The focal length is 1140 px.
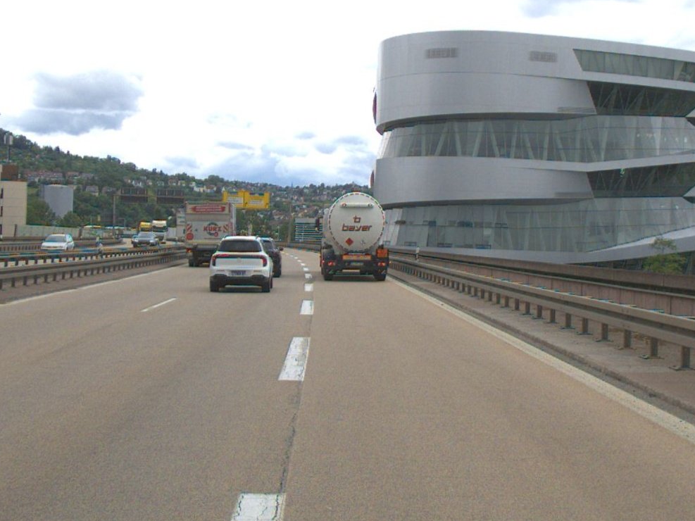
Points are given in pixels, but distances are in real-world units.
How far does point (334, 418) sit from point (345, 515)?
12.1ft

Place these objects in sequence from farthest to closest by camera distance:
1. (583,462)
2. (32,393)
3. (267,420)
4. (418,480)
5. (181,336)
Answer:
(181,336) → (32,393) → (267,420) → (583,462) → (418,480)

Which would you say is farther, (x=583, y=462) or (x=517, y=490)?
(x=583, y=462)

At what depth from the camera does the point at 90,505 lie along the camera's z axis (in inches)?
261

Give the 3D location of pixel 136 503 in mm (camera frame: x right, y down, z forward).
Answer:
(-1245, 1367, 6720)

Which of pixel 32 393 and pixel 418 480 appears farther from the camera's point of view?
pixel 32 393

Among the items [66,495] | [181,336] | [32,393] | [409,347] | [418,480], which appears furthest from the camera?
[181,336]

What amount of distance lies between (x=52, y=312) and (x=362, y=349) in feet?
31.6

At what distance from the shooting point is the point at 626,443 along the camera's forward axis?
29.5ft

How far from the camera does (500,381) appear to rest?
42.5 feet

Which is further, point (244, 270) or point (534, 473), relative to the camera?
point (244, 270)

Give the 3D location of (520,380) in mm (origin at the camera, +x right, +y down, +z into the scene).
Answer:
(1968, 1302, 13025)

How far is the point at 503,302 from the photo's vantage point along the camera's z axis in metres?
28.1

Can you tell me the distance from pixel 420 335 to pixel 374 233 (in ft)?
83.2

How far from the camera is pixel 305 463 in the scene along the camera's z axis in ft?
26.4

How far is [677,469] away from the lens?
26.1 ft

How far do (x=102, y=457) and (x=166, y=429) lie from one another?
1311mm

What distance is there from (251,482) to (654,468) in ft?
9.39

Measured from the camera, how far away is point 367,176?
44.3 meters

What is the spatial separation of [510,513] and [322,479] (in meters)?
1.39

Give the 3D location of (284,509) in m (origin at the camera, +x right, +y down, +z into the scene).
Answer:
(-0.37, 1.37, 6.60)

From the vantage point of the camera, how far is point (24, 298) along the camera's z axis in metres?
28.7

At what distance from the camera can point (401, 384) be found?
41.5 feet
